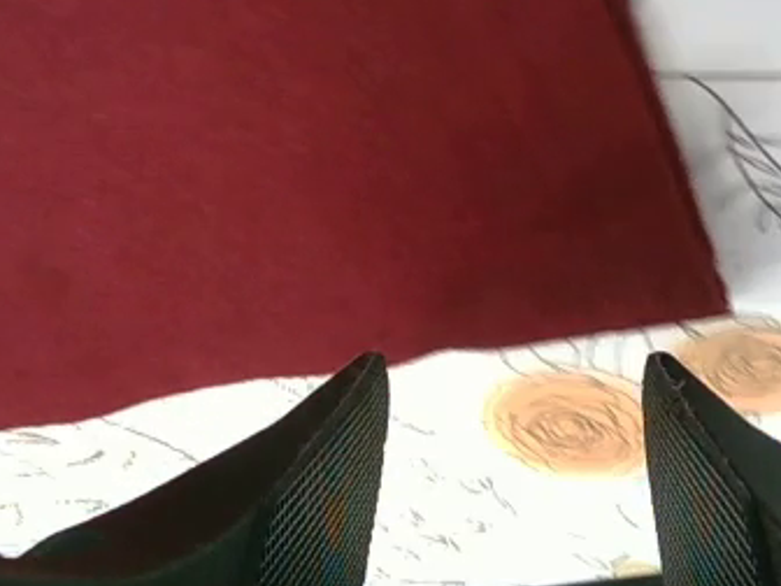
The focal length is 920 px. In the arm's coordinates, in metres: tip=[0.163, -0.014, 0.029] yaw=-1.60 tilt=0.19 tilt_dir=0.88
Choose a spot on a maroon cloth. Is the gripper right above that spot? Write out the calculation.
Maroon cloth: pixel (212, 59)
Where the gripper would land: (532, 280)
Gap right in the picture ≈ -0.050 m
Gap up in the picture ≈ 0.043 m
Picture right, in the arm's axes = (cos(yaw), sin(yaw)) = (cos(-1.60), sin(-1.60)) = (-0.029, -1.000)
Picture up, in the arm's axes = (-sin(yaw), cos(yaw)) = (1.000, -0.029)
Move = gap right * picture right + gap up * picture up = -0.050 * (-0.029, -1.000) + 0.043 * (1.000, -0.029) = (0.044, 0.049) m
Goal = tip + move = (0.163, -0.014) + (0.044, 0.049) = (0.207, 0.035) m
Distance to move = sqrt(0.044^2 + 0.049^2) = 0.066 m
Lined up (within 0.02 m)? 0.066 >= 0.02, so no
